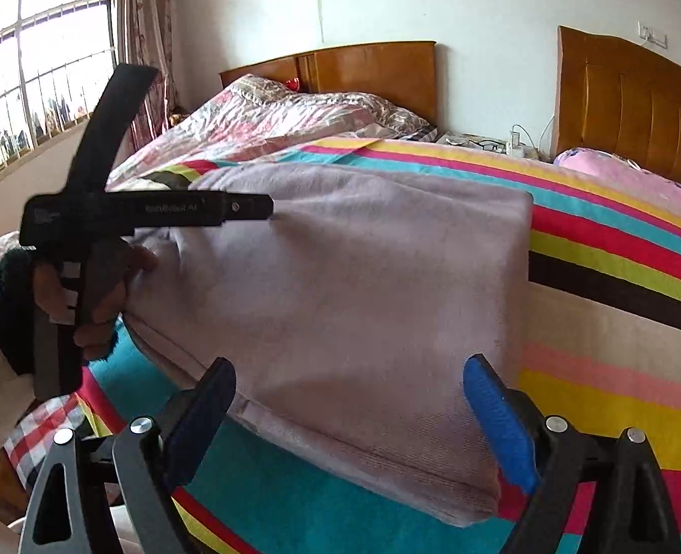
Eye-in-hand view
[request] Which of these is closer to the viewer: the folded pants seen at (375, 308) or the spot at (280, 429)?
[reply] The spot at (280, 429)
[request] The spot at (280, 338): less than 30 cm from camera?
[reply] Yes
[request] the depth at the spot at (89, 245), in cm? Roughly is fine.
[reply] 13 cm
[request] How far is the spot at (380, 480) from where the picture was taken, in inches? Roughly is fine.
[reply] 4 in
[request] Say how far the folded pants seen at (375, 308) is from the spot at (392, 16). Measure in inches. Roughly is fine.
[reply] 68 in
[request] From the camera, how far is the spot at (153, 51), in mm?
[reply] 1465 mm
